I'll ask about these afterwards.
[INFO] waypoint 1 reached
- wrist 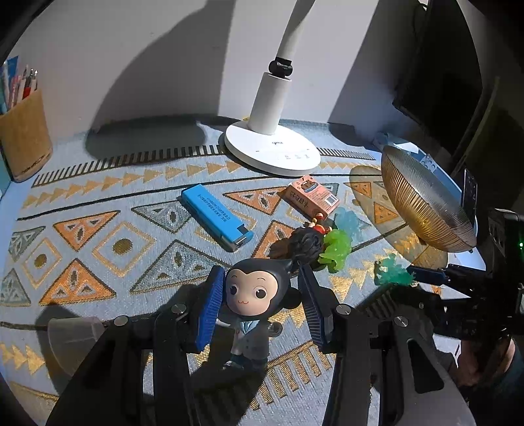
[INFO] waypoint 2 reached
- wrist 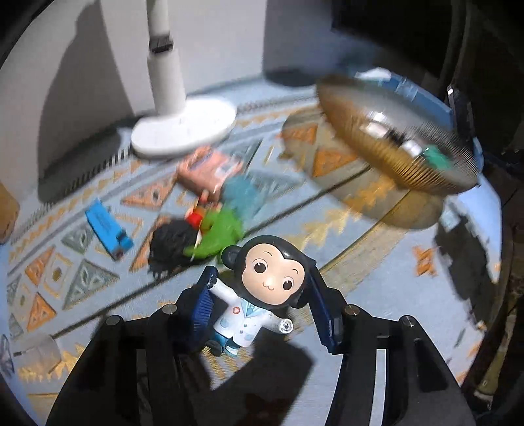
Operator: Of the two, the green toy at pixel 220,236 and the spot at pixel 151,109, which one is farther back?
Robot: spot at pixel 151,109
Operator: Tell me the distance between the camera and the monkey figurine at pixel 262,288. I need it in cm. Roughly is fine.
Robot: 9
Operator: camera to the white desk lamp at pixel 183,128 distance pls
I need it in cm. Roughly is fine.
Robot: 23
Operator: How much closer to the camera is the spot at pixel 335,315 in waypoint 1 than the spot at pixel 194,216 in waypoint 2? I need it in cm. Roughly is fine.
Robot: 8
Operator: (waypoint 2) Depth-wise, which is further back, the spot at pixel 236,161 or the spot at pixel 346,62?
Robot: spot at pixel 346,62
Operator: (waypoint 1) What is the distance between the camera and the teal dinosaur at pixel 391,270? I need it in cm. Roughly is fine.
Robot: 19
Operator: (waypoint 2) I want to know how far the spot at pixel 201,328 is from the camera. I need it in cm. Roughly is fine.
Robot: 8
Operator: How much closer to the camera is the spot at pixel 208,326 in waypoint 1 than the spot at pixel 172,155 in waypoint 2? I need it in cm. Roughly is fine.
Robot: 14
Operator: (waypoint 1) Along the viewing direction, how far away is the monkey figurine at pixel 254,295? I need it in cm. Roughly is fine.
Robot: 10
